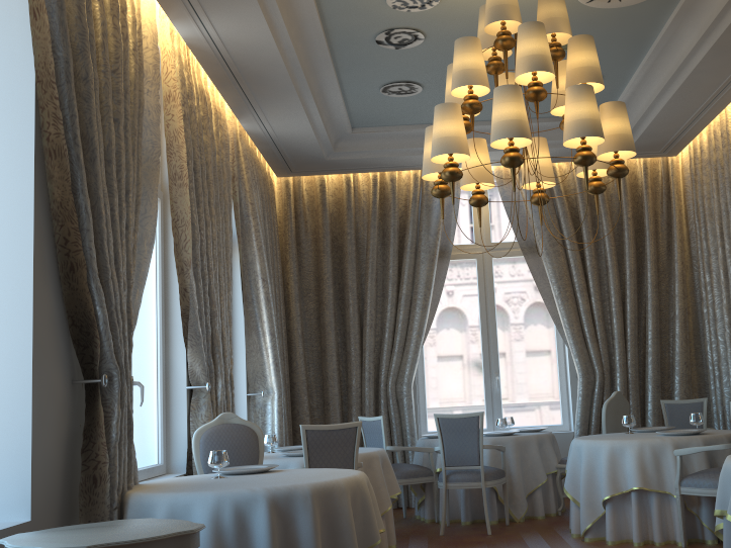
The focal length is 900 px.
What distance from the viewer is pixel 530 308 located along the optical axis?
57.7ft

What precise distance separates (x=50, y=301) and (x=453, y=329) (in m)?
13.3

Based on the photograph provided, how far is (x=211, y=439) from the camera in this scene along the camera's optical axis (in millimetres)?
6434

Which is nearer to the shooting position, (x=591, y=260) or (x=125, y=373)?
(x=125, y=373)

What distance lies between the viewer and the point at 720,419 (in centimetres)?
991

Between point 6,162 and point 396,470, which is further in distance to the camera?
point 396,470

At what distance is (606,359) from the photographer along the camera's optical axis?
414 inches

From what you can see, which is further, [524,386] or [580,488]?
[524,386]

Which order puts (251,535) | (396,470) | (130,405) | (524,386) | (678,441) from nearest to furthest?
(251,535) → (130,405) → (678,441) → (396,470) → (524,386)

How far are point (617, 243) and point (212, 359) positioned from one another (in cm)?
571

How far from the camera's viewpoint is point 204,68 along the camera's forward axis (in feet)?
24.7

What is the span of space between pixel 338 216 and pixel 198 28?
15.5 feet

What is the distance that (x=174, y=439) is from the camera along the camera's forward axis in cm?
728

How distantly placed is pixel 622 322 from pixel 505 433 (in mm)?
2466

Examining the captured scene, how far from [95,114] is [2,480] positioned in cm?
198

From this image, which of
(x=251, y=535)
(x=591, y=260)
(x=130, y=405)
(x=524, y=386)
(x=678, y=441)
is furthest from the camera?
(x=524, y=386)

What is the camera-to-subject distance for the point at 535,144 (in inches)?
258

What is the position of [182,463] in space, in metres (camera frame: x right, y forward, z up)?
(-1.45, 7.25, -1.51)

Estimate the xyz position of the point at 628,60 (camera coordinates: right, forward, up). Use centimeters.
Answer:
(249, 833, 202)

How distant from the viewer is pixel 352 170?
35.9 feet

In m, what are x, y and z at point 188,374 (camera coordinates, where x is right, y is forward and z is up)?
(-1.42, 7.36, -0.81)

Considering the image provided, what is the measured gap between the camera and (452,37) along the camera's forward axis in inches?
303

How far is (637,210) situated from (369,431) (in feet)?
14.7
